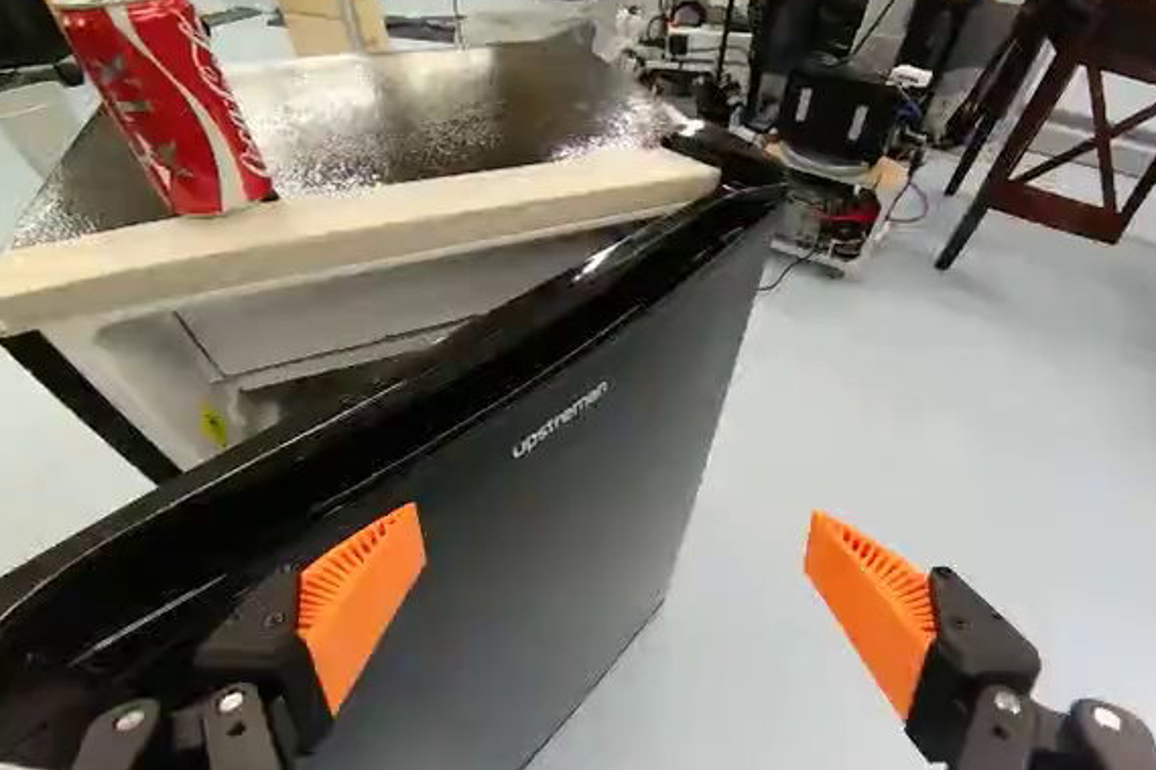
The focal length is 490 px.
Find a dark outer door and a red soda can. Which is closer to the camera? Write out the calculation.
Dark outer door: at (580, 454), depth ~ 32.9 cm
Red soda can: at (167, 102), depth ~ 23.4 cm
Compare the depths: 23.4 < 32.9
Closer: red soda can
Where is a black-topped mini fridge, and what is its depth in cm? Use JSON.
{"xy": [447, 110], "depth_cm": 41.0}
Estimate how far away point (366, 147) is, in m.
0.35
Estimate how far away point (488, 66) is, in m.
0.50
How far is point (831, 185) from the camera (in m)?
1.56
